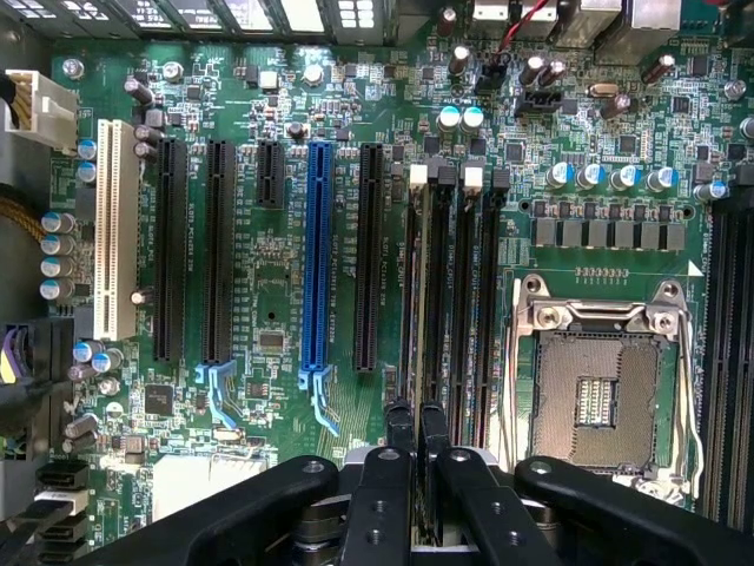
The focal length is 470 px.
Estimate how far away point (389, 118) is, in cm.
19.0
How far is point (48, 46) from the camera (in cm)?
19.1
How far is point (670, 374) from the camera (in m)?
0.19
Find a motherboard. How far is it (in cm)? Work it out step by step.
Location: (349, 230)
Opposite edges: (62, 294), (708, 263)
Apparent size = sqrt((708 - 62)^2 + (294 - 263)^2) = 647 px
Actual size ≈ 26.7 cm
Depth = focal length * actual size / apparent size = 470 * 26.7 / 647 = 19.4 cm
